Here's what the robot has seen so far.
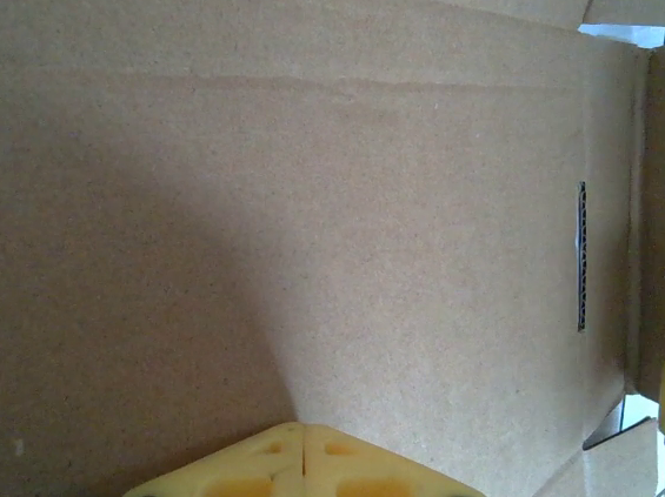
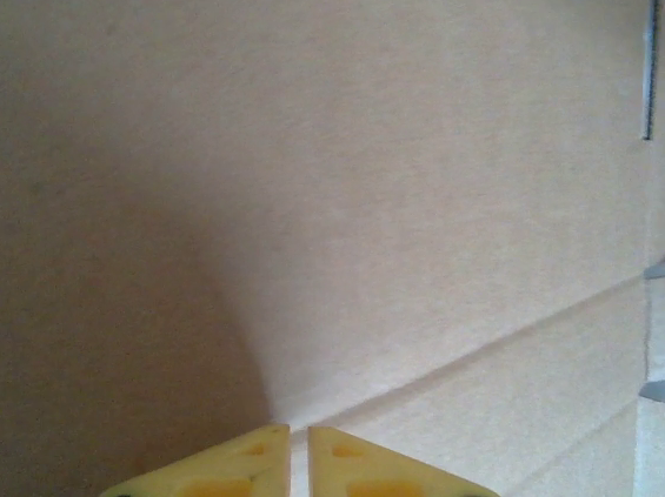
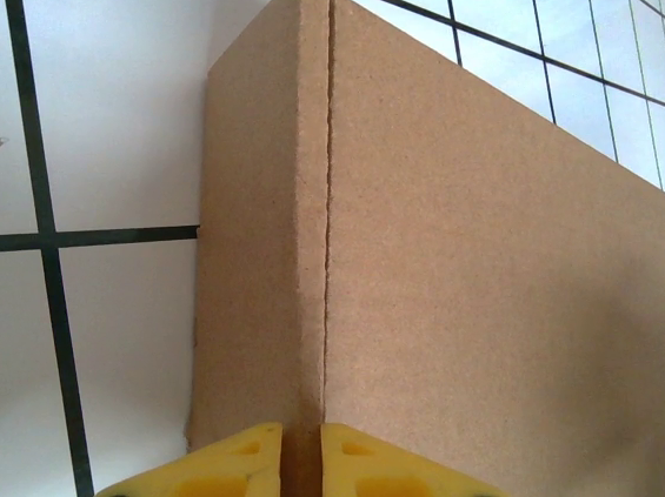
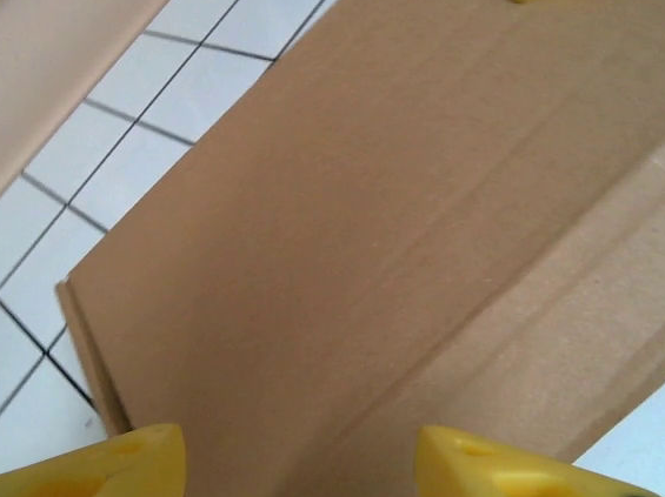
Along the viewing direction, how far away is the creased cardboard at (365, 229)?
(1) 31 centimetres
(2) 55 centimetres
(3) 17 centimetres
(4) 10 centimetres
(3)
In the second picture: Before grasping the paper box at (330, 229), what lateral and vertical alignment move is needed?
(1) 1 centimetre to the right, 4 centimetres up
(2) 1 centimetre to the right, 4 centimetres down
(1)
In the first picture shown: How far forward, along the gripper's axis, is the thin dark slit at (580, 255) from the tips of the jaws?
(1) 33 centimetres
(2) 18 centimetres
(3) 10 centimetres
(3)
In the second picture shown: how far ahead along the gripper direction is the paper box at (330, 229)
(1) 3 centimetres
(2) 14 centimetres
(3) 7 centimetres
(1)
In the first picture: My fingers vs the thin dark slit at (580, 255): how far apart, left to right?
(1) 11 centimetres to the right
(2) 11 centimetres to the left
(1)
